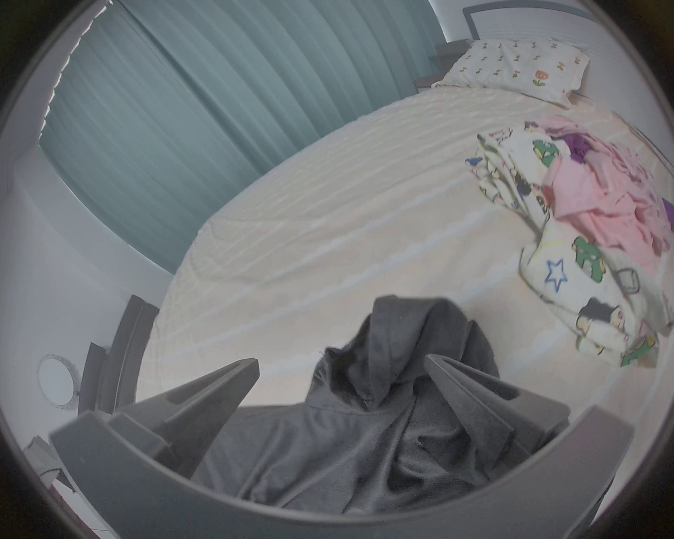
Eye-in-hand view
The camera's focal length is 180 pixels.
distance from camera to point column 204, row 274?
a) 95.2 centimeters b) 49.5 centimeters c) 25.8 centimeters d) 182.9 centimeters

b)

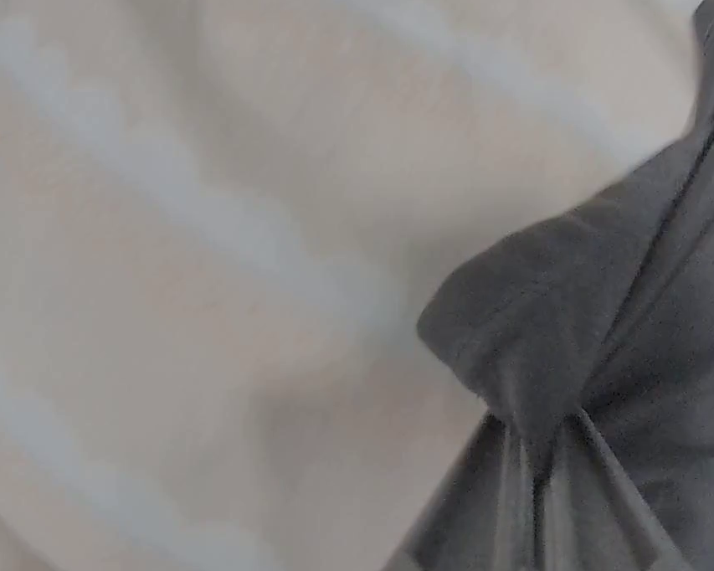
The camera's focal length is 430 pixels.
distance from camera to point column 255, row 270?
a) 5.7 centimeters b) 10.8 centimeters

b)

